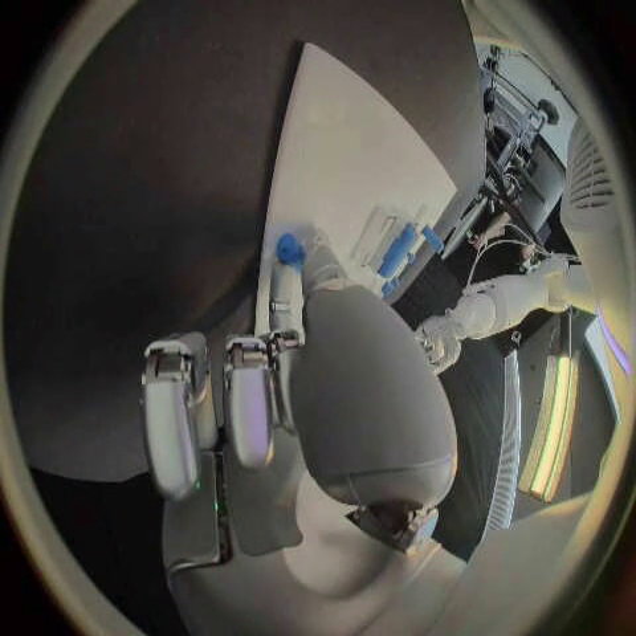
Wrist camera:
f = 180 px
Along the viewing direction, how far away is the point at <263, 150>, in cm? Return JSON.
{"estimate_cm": 7}

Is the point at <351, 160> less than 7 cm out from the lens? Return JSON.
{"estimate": false}

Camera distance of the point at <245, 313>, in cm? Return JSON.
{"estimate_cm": 15}

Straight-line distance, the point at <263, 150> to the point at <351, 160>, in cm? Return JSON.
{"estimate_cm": 6}

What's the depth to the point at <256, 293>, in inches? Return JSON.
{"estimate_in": 6}

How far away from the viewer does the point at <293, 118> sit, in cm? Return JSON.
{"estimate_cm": 7}

